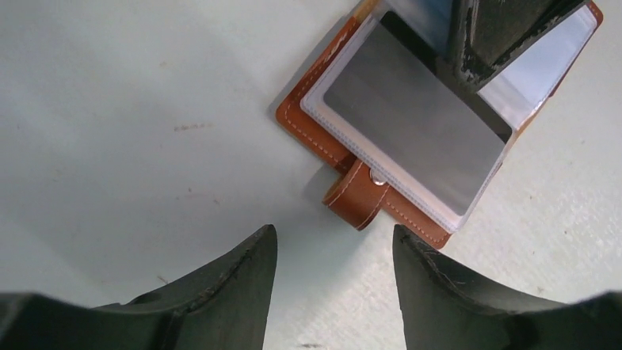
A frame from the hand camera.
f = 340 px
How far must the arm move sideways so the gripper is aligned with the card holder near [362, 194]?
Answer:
1.3 centimetres to the right
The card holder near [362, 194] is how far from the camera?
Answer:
about 15.2 centimetres
